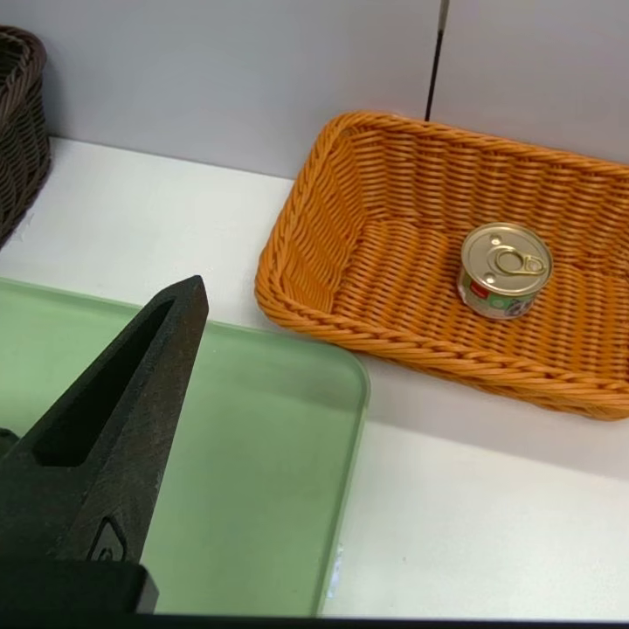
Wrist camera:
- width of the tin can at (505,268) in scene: 6.5 centimeters.
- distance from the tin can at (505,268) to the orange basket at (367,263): 10.8 centimeters.
